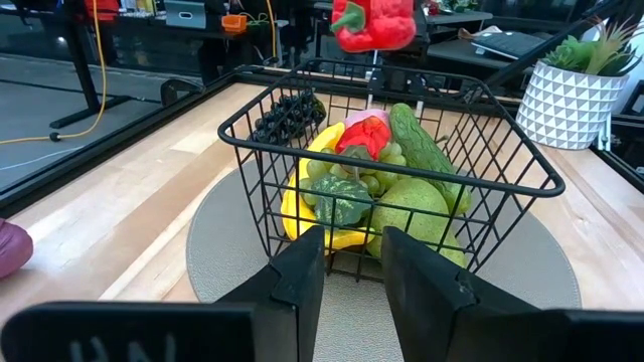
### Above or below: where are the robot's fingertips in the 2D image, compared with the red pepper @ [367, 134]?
Below.

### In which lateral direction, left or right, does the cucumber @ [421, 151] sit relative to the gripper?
right

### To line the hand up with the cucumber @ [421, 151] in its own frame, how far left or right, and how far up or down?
Right 0.085 m, down 0.025 m.

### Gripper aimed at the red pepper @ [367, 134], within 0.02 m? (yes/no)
No.

